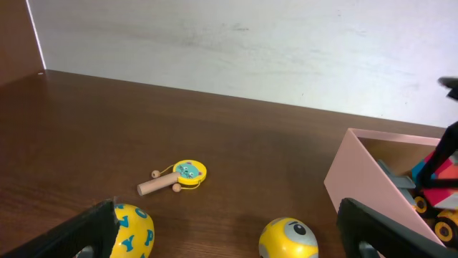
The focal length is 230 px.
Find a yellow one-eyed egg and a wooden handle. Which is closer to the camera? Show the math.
Yellow one-eyed egg: pixel (287, 239), depth: about 21.6 cm
Wooden handle: pixel (152, 185), depth: about 30.3 cm
Compare the depths: 21.6 < 30.3
Closer to the camera: yellow one-eyed egg
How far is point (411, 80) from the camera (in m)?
0.564
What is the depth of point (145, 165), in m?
0.358
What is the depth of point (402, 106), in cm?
59.8
